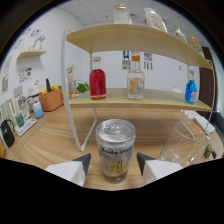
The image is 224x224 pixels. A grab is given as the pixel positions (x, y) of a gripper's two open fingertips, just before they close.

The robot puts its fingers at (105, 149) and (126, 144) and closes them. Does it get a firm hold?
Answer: No

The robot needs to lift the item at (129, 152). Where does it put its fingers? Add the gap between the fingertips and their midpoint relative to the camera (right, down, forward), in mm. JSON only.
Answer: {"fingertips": [[91, 143], [140, 143]], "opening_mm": 73, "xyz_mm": [5, 47, 122]}

